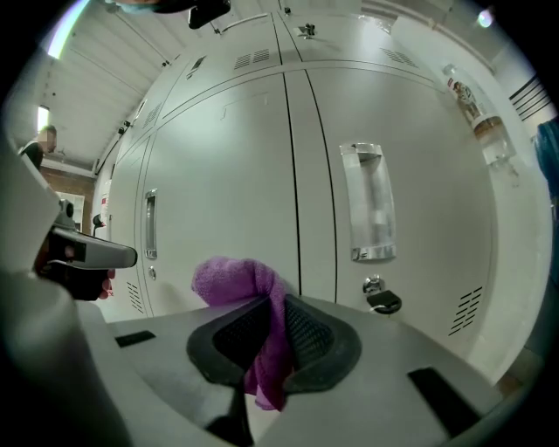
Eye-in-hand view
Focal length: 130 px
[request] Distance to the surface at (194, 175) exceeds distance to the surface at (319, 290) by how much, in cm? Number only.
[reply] 3.1
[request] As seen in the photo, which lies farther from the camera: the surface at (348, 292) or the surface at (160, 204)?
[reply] surface at (160, 204)
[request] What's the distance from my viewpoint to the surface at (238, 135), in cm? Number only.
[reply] 12.3
